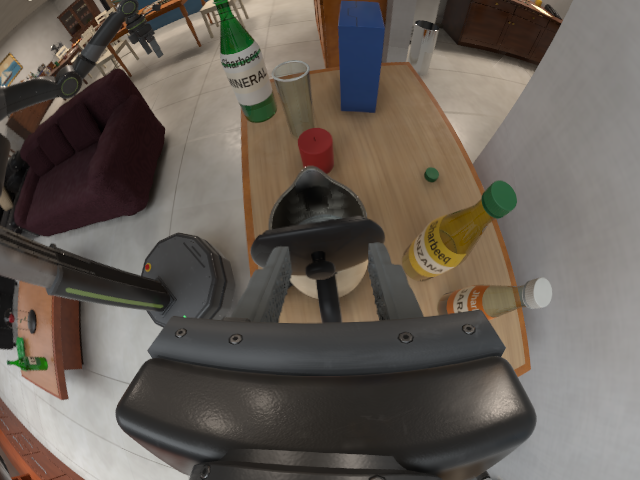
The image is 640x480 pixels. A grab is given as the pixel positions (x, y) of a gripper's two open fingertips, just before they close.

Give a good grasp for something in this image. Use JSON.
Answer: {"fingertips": [[421, 170], [440, 183]]}

